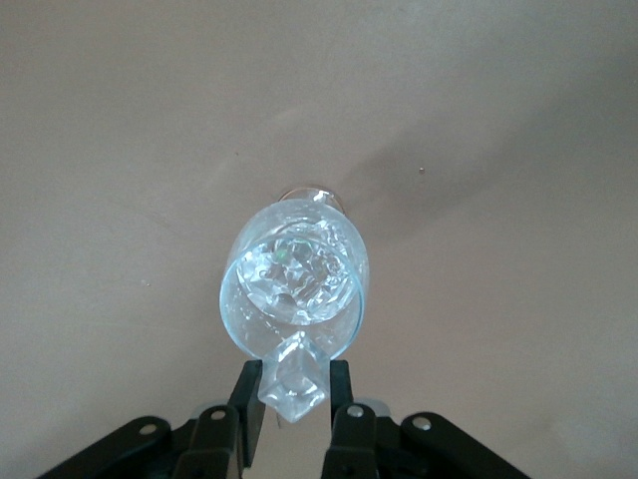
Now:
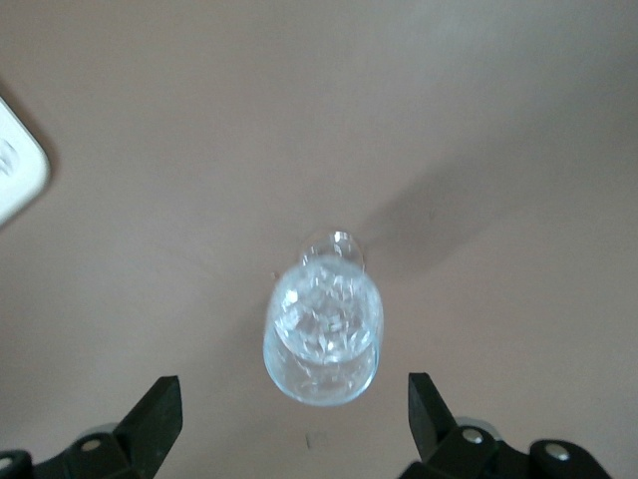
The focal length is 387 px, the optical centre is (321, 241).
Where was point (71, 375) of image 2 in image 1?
[7, 345]
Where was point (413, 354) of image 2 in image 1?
[394, 326]
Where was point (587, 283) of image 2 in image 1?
[582, 253]
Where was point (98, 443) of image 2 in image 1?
on the gripper
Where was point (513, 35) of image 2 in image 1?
out of view
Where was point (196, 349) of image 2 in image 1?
[154, 317]
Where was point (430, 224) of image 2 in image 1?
[419, 182]
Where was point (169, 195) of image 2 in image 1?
[126, 138]
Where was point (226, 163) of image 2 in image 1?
[193, 103]
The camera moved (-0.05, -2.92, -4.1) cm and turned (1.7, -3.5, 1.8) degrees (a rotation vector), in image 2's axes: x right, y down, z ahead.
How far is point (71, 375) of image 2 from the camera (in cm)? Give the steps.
Same point in image 1: (7, 345)
Lens distortion: small
With the camera's turn undone = (7, 345) rotated by (-1.7, 3.5, -1.8) degrees = (45, 361)
Parallax in x = 45 - 71 = -26 px
Pixels from centre = 45 - 321 = -276 px
Depth = (focal length * move right - pixels from centre * move ahead) / parallax = (387 * (-0.05) - (-276) * (-4.1)) / (-26) = (-19.35 - 1131.6) / (-26) = -1150.95 / (-26) = 44.3 cm
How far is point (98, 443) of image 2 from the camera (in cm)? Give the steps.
Same point in image 1: it moves with the camera, so can't triangulate
Estimated depth: about 10.3 cm
